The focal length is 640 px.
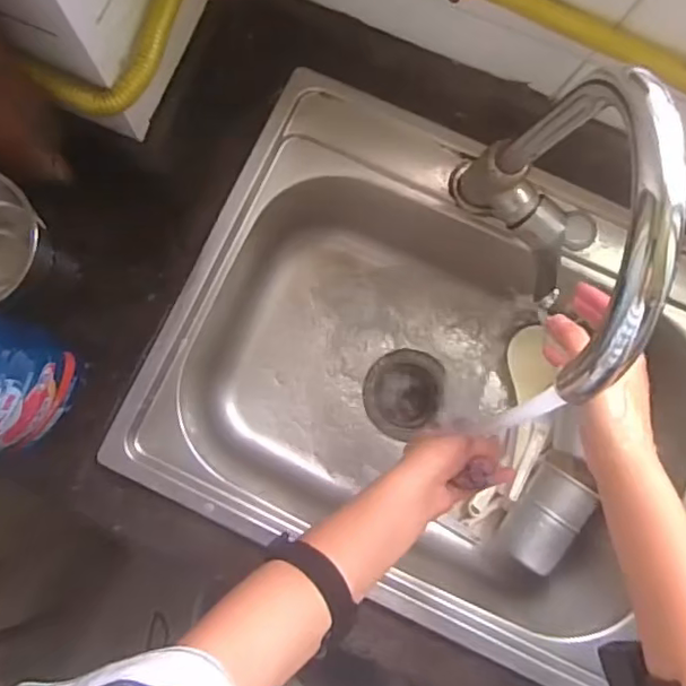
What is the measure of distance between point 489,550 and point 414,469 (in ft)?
1.04

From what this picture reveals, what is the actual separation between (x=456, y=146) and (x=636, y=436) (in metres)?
0.34

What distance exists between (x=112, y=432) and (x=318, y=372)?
0.29m

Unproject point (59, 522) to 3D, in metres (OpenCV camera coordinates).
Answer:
(-0.572, 0.357, 1.279)

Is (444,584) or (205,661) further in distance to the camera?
(444,584)

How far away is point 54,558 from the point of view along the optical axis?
4.243 ft

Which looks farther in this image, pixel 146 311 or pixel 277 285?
pixel 277 285

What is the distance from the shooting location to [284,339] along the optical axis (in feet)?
2.61

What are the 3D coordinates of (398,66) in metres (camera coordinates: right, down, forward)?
(0.052, -0.266, 0.601)

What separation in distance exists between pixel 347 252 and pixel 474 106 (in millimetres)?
264

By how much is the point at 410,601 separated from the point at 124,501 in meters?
0.28

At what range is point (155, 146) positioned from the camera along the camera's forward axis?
0.59m

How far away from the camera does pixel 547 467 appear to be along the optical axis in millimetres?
770

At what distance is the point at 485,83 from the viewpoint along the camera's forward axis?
0.59 m

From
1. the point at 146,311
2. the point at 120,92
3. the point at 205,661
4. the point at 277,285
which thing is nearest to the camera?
the point at 205,661

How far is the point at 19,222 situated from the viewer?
1.945 feet

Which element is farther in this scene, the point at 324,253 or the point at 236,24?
the point at 324,253

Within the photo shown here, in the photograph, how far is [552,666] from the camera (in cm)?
60.2

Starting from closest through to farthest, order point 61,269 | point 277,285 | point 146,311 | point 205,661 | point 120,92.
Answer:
point 205,661 → point 120,92 → point 61,269 → point 146,311 → point 277,285

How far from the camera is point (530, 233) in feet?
1.93

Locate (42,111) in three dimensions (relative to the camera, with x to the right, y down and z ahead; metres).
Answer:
(-0.257, -0.198, 0.514)

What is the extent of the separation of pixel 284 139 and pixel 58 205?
233 millimetres

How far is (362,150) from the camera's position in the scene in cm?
64.6
